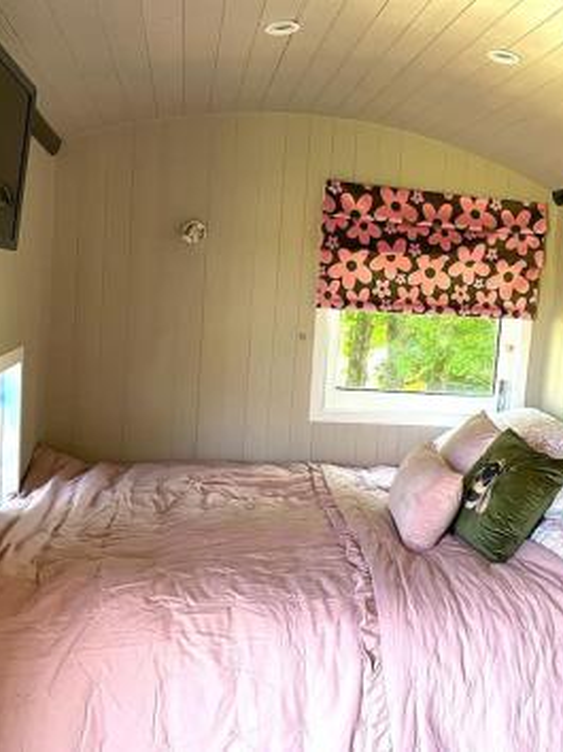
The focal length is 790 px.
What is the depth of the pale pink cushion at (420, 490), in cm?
255.5
